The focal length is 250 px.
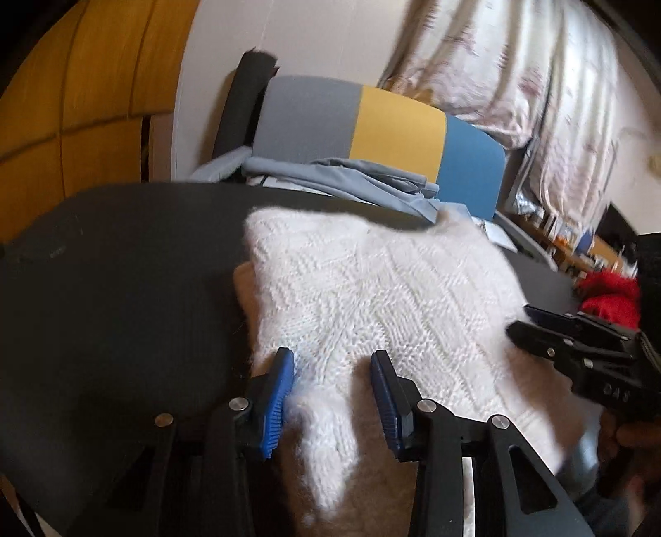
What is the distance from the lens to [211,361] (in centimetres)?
17.4

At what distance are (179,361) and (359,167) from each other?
35.32 inches

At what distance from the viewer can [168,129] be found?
0.93 metres

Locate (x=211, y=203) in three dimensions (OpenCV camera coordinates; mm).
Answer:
(-200, -145, 383)

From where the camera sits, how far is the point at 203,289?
0.754 feet

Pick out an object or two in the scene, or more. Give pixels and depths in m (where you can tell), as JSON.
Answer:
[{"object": "black table", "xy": [123, 289], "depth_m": 0.202}, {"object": "folded white knit sweater", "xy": [372, 289]}, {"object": "red garment", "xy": [607, 293]}, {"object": "grey garment", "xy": [351, 177], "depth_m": 0.809}]

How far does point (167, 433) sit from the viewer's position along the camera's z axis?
0.201 feet

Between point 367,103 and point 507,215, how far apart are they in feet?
3.59

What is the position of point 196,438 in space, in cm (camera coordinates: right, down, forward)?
(-4.3, 4.9, 6.5)

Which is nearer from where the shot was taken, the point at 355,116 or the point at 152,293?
the point at 152,293

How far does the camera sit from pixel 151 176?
88.7 centimetres

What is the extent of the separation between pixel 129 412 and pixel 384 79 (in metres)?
1.44

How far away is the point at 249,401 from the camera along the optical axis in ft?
0.26

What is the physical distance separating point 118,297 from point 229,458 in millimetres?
233

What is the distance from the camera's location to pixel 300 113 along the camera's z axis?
2.797ft

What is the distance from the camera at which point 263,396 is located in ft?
0.28

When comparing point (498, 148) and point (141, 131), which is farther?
point (498, 148)

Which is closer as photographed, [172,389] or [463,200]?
[172,389]
